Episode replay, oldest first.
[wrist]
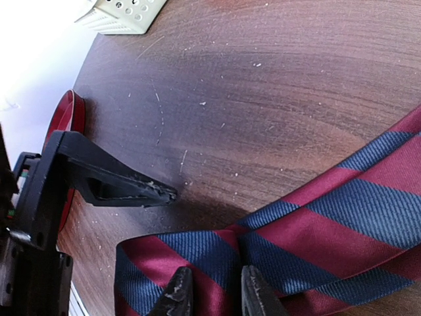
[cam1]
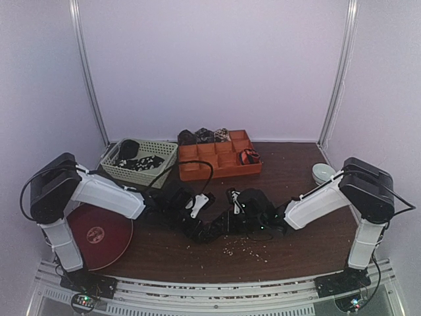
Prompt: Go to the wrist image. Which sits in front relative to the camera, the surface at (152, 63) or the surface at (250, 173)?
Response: The nearer one is the surface at (250, 173).

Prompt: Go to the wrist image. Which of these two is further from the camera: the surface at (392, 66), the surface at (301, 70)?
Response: It's the surface at (301, 70).

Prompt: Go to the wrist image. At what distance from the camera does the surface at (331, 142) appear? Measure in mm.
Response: Roughly 97 millimetres from the viewpoint.

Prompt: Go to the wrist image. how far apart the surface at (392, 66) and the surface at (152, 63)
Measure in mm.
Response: About 216 millimetres apart.

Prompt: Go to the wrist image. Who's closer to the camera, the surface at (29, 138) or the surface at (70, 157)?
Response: The surface at (70, 157), I think.

